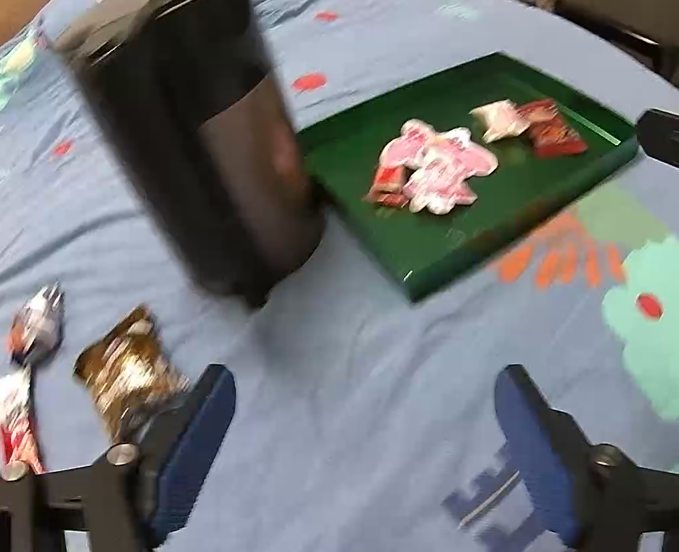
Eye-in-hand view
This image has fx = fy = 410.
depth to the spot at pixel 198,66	19 cm
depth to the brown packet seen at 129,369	27 cm
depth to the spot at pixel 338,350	28 cm
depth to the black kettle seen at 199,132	22 cm
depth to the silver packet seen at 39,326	30 cm
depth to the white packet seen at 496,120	37 cm
